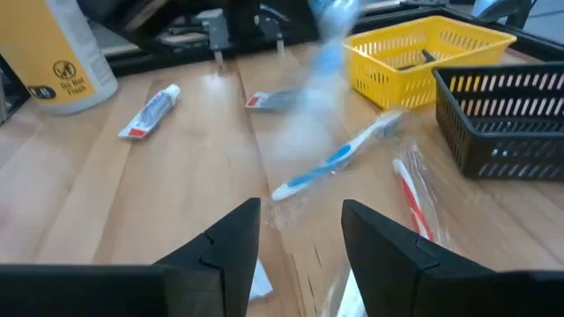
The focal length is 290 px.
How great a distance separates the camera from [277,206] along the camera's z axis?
230 mm

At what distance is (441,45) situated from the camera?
372 millimetres

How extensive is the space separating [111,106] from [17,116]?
14.1 cm

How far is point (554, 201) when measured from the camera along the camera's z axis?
206 mm

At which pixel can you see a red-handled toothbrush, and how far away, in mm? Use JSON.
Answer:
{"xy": [417, 201], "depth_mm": 214}

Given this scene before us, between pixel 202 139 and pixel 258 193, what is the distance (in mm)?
108

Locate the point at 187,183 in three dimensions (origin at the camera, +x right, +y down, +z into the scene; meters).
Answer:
(-0.084, 0.021, 0.261)

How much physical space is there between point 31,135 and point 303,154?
35.0 cm

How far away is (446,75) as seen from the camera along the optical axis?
26.9 centimetres

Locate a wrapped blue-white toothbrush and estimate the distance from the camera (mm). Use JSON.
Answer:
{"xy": [339, 158], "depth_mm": 254}

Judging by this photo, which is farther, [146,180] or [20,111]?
[20,111]

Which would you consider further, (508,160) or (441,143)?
(441,143)

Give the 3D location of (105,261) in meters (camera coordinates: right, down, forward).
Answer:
(-0.127, 0.074, 0.207)

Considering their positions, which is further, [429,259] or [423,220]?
[423,220]

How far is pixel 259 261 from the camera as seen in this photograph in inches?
7.23

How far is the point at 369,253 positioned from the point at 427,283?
26 millimetres

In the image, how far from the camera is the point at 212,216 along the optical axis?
22.9 cm

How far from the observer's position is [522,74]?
25.9 cm

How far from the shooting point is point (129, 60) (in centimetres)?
48.0
